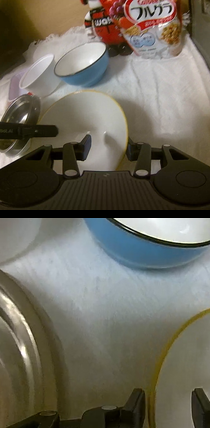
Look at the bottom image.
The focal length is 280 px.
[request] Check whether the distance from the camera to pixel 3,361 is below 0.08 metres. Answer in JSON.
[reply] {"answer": false}
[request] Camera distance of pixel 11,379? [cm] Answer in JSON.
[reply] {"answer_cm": 18.2}
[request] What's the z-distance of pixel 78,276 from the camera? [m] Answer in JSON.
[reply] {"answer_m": 0.253}
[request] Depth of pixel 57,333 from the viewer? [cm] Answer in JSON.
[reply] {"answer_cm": 22.4}
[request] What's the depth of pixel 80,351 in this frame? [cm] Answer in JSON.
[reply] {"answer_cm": 22.1}
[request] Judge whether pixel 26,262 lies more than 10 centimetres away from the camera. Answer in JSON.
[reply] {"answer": true}
